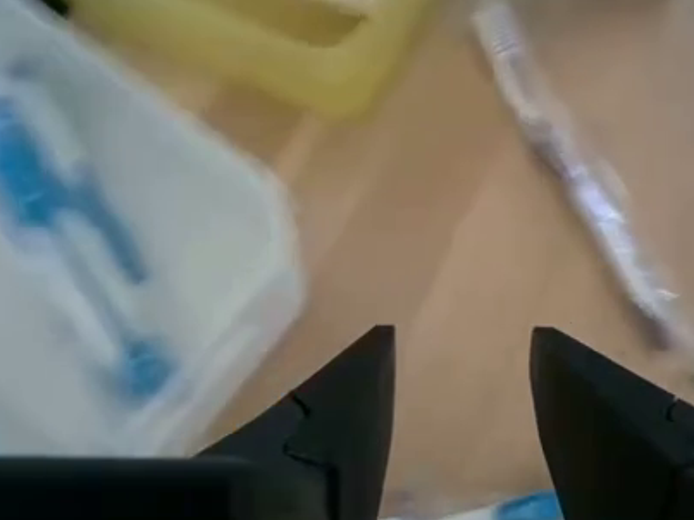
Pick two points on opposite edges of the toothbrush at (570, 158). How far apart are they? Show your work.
Physical size ≈ 17.5 cm
Edge pixels: (480, 7), (667, 319)
Size in pixels = sqrt((667 - 480)^2 + (319 - 7)^2) = 364 px
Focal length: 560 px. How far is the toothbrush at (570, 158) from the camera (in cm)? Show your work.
Distance from the camera = focal length * physical size / size in pixels = 560 * 17.5 / 364 = 26.9 cm
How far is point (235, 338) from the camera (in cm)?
18.3
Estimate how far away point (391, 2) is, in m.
0.230
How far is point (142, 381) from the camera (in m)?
0.212
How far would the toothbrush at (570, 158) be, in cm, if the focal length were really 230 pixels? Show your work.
Distance from the camera = focal length * physical size / size in pixels = 230 * 17.5 / 364 = 11.1 cm
